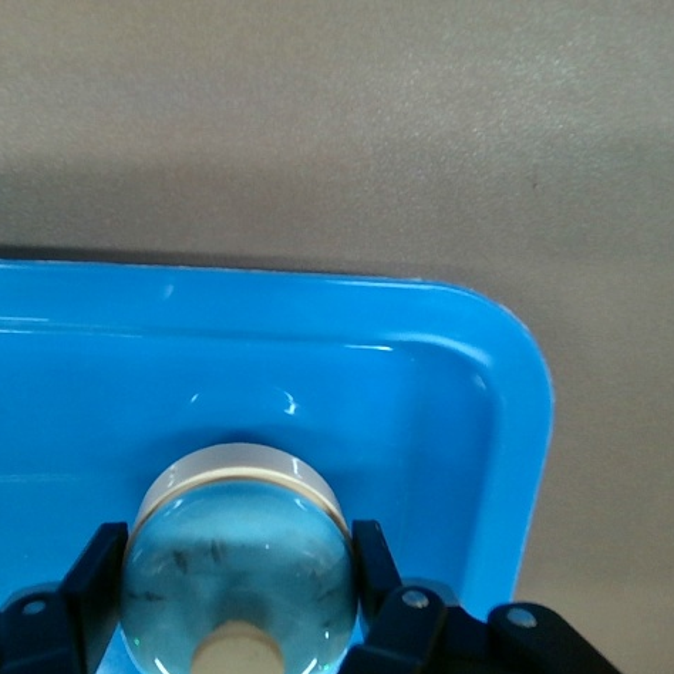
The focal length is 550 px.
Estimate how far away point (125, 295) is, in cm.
12.3
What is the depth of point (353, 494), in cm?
17.2
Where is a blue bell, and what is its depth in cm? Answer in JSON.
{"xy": [239, 562], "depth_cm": 12.0}
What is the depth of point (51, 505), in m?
0.171
